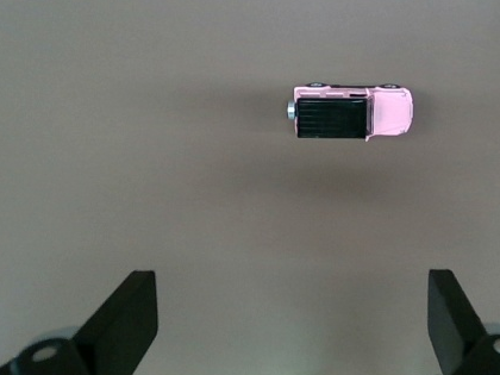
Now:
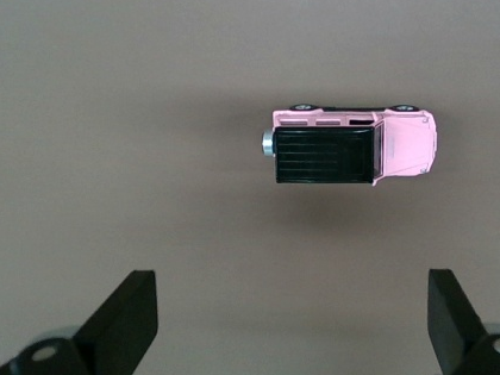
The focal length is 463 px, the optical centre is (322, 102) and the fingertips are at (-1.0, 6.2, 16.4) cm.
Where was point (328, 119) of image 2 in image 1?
[334, 93]
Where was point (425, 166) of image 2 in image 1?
[404, 128]
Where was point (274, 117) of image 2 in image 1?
[295, 91]
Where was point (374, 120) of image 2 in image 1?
[367, 94]
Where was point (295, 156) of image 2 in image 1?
[311, 118]
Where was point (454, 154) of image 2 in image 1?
[427, 120]
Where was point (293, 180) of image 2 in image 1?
[309, 136]
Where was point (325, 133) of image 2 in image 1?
[332, 103]
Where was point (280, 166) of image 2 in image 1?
[300, 125]
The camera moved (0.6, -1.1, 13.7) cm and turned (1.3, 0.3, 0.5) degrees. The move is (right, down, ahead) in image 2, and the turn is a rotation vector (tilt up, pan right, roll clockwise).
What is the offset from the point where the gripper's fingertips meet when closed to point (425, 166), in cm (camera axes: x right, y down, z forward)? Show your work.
Match in image 1: (404, 128)
Lens distortion: small
Without the rotation = (404, 128) rotated by (-1.3, -0.3, -0.5) degrees = (402, 138)
Disparity in y = 138 - 166 = -28 px
Pixels from centre = 138 - 102 = 36 px
Depth = (focal length * move down - pixels from centre * move ahead) / disparity = (463 * (-1.1) - 36 * 13.7) / (-28) = (-509.3 - 493.2) / (-28) = -1002.5 / (-28) = 35.8 cm
Right of the camera = (x - centre x) * depth / focal length = (425 - 322) * 35.8 / 463 = 8.0 cm
Down from the camera = (y - centre y) * depth / focal length = (166 - 102) * 35.8 / 463 = 4.9 cm
Offset = (right, down, depth) - fingertips = (8.0, 4.9, 35.8) - (-1.0, 6.2, 16.4) = (9.0, -1.3, 19.4) cm
Would the fingertips close on that exact spot? no
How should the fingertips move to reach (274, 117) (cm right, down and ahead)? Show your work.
Match in image 1: (295, 91)
Lens distortion: small
Without the rotation = (295, 91) rotated by (-1.3, -0.3, -0.5) degrees = (293, 102)
Disparity in x = 293 - 274 = 19 px
Pixels from centre = 293 - 322 = -29 px
Depth = (focal length * move right - pixels from centre * move ahead) / disparity = (463 * 0.6 - (-29) * 13.7) / 19 = (277.8 - (-397.3)) / 19 = 675.1 / 19 = 35.5 cm
Right of the camera = (x - centre x) * depth / focal length = (274 - 322) * 35.5 / 463 = -3.7 cm
Down from the camera = (y - centre y) * depth / focal length = (117 - 102) * 35.5 / 463 = 1.2 cm
Offset = (right, down, depth) - fingertips = (-3.7, 1.2, 35.5) - (-1.0, 6.2, 16.4) = (-2.7, -5.0, 19.1) cm
Would the fingertips close on that exact spot? no
